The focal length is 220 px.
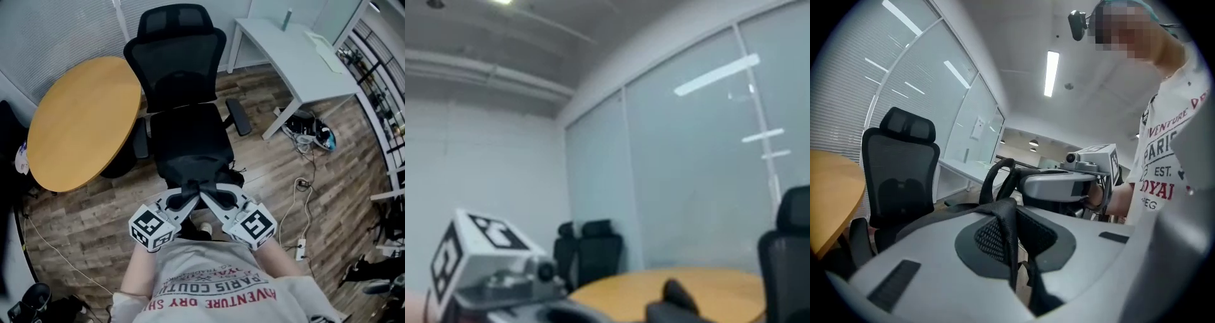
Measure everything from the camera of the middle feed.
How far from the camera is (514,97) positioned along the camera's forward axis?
2.800 m

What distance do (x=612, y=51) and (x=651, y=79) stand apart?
0.733 meters

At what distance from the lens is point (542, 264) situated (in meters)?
0.171

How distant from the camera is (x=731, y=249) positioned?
3.538ft

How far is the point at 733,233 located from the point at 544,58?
123.09 inches

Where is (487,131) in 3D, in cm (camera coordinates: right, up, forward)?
(-136.7, 38.5, 247.9)

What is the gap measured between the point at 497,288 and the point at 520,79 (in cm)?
256.8

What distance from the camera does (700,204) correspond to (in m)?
1.295

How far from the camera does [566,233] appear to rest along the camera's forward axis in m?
2.320

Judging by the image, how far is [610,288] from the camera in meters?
1.034

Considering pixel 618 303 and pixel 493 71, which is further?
pixel 493 71

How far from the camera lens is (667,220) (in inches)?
57.86

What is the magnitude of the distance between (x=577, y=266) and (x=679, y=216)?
1.099m

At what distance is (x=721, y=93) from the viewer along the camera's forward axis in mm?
1301

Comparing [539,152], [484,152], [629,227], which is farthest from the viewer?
[539,152]

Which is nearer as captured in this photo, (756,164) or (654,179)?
(756,164)

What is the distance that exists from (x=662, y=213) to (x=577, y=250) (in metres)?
0.952

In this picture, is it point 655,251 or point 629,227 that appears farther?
point 629,227

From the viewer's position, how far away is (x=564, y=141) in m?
2.787

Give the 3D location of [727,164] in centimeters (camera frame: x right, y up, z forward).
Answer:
(71.7, 0.9, 119.9)

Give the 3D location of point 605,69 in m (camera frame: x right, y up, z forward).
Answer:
(-0.040, 0.956, 2.301)

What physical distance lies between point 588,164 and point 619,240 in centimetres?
90.2

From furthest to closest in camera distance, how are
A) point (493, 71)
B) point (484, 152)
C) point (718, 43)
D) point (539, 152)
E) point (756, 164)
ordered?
point (539, 152) → point (484, 152) → point (493, 71) → point (718, 43) → point (756, 164)
